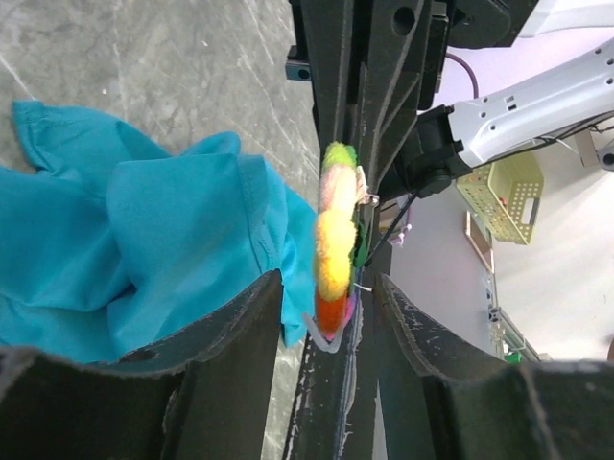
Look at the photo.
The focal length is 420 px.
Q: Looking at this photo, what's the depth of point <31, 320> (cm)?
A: 21.7 centimetres
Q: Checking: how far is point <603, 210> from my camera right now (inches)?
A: 47.3 inches
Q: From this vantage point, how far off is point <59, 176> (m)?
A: 0.253 metres
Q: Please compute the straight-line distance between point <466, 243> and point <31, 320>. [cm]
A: 78.8 centimetres
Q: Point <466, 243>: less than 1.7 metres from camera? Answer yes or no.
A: yes
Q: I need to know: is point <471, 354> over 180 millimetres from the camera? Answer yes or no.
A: no
